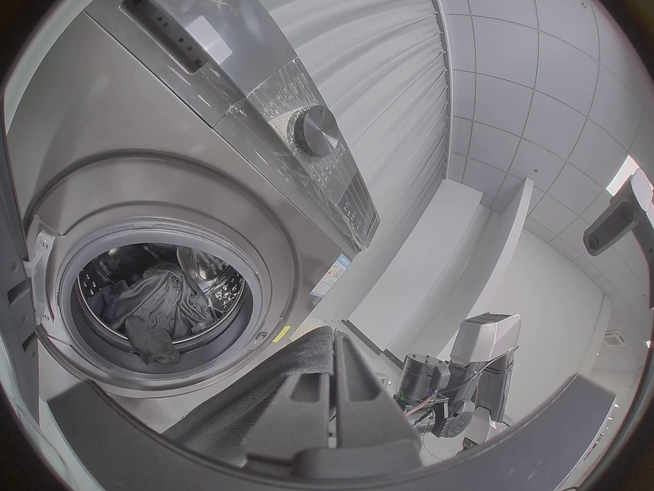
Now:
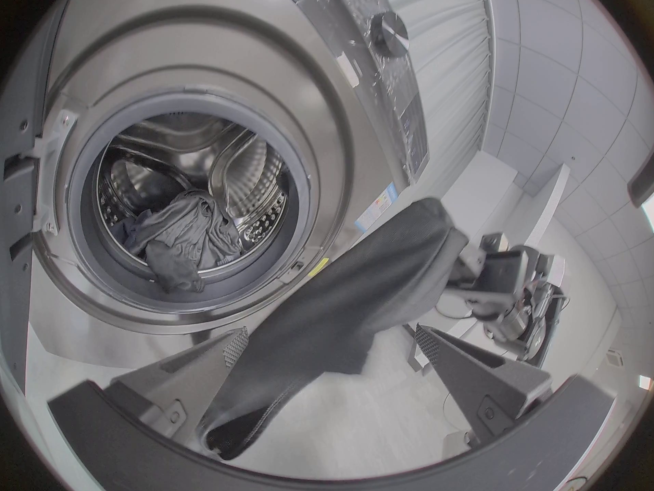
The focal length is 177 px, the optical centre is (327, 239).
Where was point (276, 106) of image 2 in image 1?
[216, 224]
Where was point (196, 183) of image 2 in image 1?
[165, 256]
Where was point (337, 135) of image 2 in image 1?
[277, 234]
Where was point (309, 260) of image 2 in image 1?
[271, 329]
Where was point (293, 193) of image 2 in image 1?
[246, 282]
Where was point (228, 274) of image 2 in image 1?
[200, 343]
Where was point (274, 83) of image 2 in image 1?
[210, 207]
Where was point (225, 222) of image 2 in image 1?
[194, 293]
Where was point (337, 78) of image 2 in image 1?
[267, 191]
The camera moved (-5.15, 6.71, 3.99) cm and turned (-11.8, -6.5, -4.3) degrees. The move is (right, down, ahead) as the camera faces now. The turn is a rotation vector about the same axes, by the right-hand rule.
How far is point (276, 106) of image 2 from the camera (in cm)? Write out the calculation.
Same point in image 1: (216, 224)
Lens distortion: too large to triangulate
Estimated depth ≈ 14.5 cm
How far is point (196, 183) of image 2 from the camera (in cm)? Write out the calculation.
Same point in image 1: (165, 256)
Lens distortion: too large to triangulate
Estimated depth ≈ 35.9 cm
